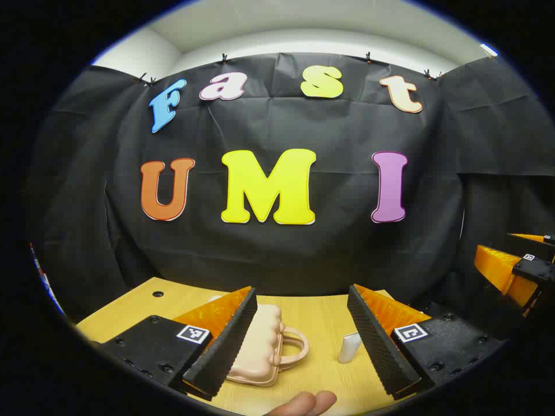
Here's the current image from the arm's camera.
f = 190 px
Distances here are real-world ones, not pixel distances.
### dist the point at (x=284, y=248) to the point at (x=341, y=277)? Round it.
about 0.24 m

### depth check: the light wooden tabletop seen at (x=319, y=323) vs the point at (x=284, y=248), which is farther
the point at (x=284, y=248)

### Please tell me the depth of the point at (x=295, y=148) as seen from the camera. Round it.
about 0.60 m

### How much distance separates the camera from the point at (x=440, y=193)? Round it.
about 0.51 m

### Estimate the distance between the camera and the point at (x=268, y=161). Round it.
about 0.61 m

